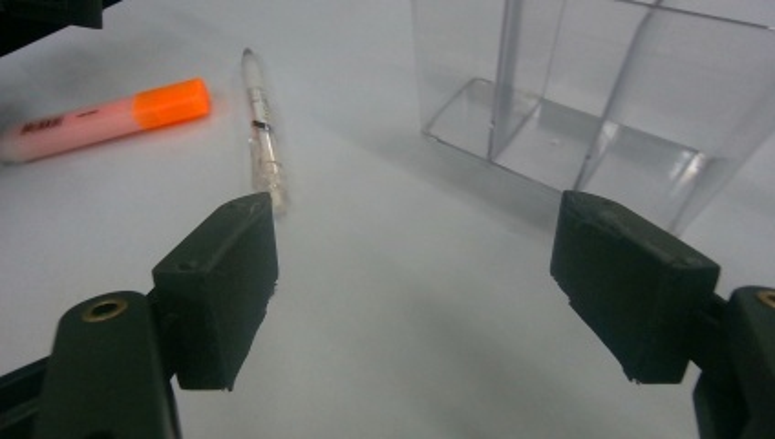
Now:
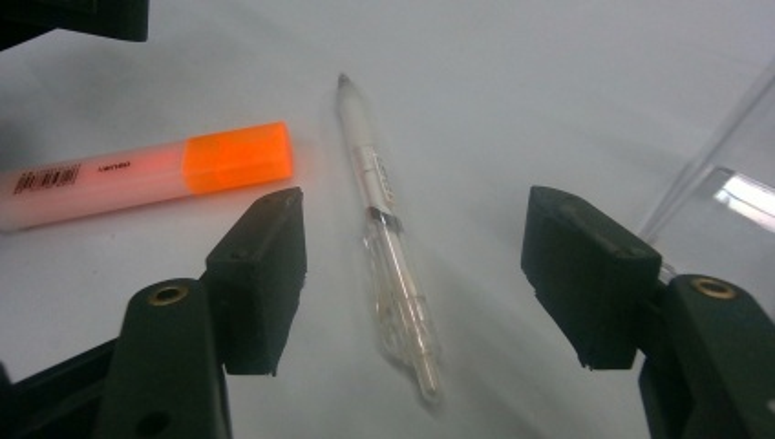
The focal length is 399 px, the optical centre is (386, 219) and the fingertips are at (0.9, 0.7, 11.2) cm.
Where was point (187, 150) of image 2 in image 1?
[135, 101]
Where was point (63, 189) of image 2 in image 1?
[53, 130]
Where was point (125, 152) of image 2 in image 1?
[94, 105]
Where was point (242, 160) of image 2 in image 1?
[173, 104]
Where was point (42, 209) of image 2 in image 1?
[41, 145]
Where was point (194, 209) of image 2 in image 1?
[144, 141]
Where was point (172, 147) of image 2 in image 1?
[125, 99]
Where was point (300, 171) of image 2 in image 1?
[214, 109]
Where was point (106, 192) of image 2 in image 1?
[84, 131]
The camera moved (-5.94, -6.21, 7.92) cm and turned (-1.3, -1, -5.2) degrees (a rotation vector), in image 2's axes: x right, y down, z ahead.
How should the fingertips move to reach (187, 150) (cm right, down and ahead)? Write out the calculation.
Same point in image 1: (135, 101)
Lens distortion: small
Without the rotation = (135, 101) rotated by (1.3, 1, 5.2) degrees = (155, 70)
Disparity in y = 70 - 150 = -80 px
Pixels from centre = 70 - 219 = -149 px
Depth = (focal length * move down - pixels from centre * move ahead) / disparity = (399 * (-6.21) - (-149) * 7.92) / (-80) = (-2477.79 - (-1180.08)) / (-80) = -1297.71 / (-80) = 16.2 cm
Right of the camera = (x - centre x) * depth / focal length = (187 - 386) * 16.2 / 399 = -8.1 cm
Down from the camera = (y - centre y) * depth / focal length = (150 - 219) * 16.2 / 399 = -2.8 cm
From the fingertips = (right, down, depth) - fingertips = (-8.1, -2.8, 16.2) - (0.9, 0.7, 11.2) = (-9.0, -3.5, 5.0) cm
Would closing now pinch that exact spot? no
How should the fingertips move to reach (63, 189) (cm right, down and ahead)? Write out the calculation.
Same point in image 1: (53, 130)
Lens distortion: small
Without the rotation = (53, 130) rotated by (1.3, 1, 5.2) degrees = (72, 92)
Disparity in y = 92 - 189 = -97 px
Pixels from centre = 92 - 219 = -127 px
Depth = (focal length * move down - pixels from centre * move ahead) / disparity = (399 * (-6.21) - (-127) * 7.92) / (-97) = (-2477.79 - (-1005.84)) / (-97) = -1471.95 / (-97) = 15.2 cm
Right of the camera ~ -12.5 cm
Down from the camera ~ -1.2 cm
From the fingertips = (right, down, depth) - fingertips = (-12.5, -1.2, 15.2) - (0.9, 0.7, 11.2) = (-13.4, -1.9, 4.0) cm
Would closing now pinch that exact spot? no
